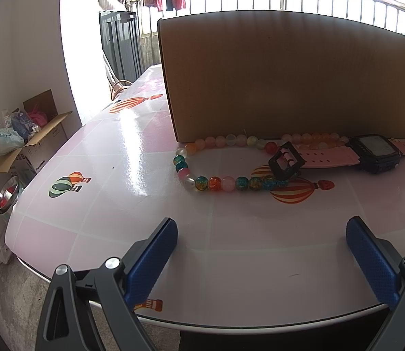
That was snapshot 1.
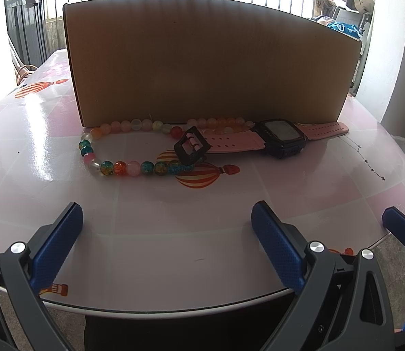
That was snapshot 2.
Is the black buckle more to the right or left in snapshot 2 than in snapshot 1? left
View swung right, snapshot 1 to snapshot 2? yes
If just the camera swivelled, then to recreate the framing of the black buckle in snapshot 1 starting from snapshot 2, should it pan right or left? left
